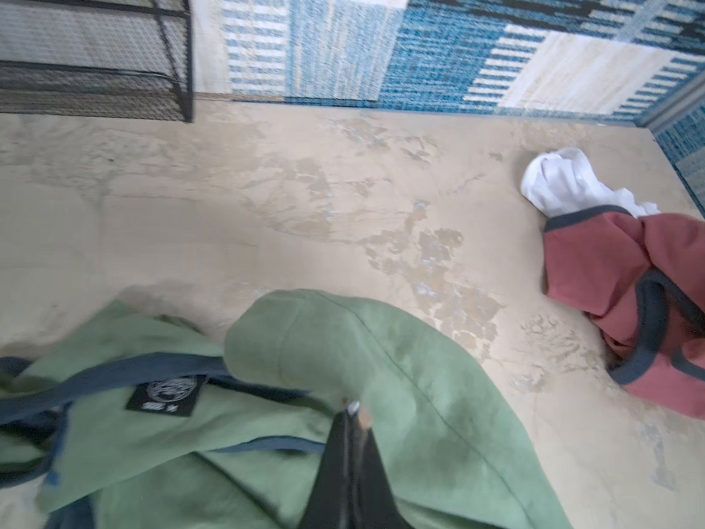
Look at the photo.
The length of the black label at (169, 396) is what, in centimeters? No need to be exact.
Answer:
Probably 4 centimeters.
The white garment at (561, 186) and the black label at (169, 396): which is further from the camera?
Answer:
The white garment is further.
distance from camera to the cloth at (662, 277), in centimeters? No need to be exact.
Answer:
29 centimeters.
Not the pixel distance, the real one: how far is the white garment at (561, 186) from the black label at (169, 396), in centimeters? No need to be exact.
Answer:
About 48 centimeters.
